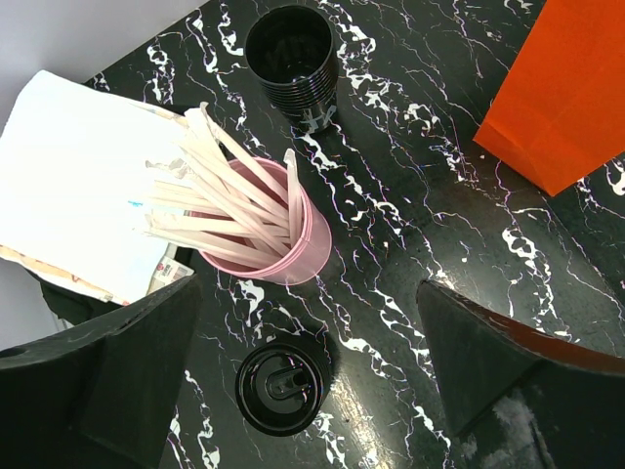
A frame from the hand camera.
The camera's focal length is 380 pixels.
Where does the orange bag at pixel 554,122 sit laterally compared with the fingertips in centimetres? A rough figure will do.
21 centimetres right, more or less.
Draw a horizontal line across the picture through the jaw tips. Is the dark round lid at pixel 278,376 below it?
Yes.
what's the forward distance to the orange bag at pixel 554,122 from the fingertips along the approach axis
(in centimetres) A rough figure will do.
Still 21 centimetres.
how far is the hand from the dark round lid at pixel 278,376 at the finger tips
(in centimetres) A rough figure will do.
The dark round lid at pixel 278,376 is 27 centimetres away.
